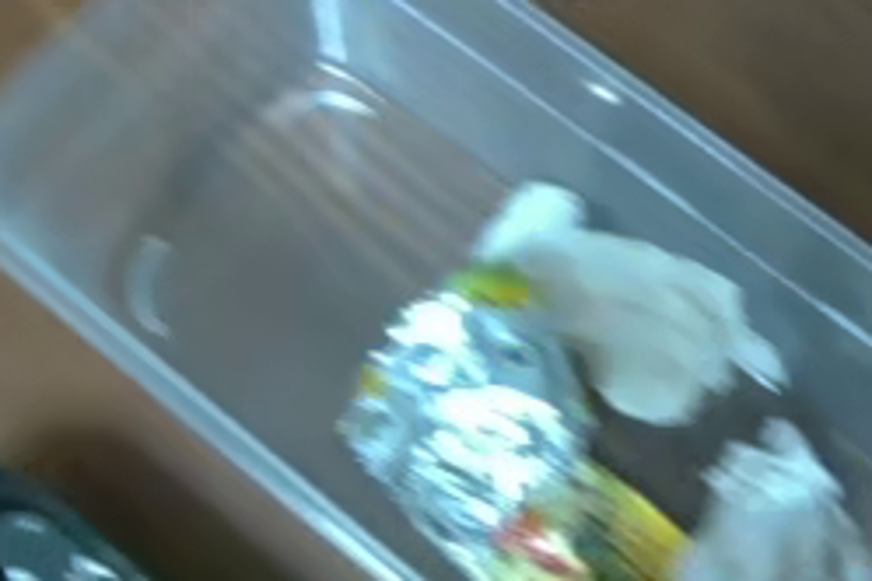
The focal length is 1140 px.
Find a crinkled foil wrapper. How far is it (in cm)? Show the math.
Position in the image: (471, 414)
Opposite edges: (391, 489), (552, 328)
Span in pixels = √((552 - 391)² + (489 - 328)²) = 228 px
True span ≈ 6.6 cm
Distance from the camera = focal length · true span / span in pixels = 1140 · 6.6 / 228 = 33.0 cm
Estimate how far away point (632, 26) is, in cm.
41.5
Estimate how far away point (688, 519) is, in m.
0.347
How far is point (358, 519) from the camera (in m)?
0.339
